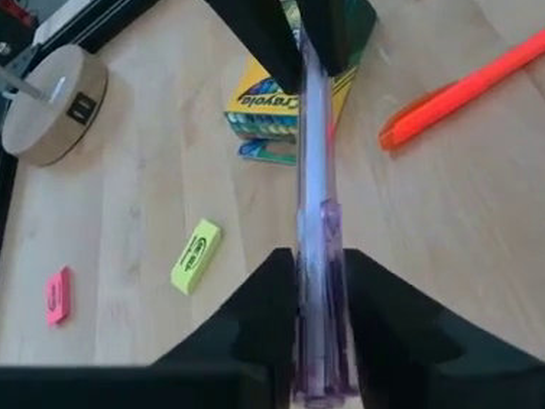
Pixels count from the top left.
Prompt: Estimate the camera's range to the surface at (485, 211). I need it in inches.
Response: 8.7 in

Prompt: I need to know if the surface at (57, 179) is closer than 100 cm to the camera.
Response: yes

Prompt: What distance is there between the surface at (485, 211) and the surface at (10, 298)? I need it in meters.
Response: 0.418 m

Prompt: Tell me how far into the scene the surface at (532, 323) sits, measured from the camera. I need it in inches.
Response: 7.6 in

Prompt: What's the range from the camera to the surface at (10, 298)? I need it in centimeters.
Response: 44.0 cm

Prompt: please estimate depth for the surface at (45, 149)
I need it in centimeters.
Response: 48.1 cm

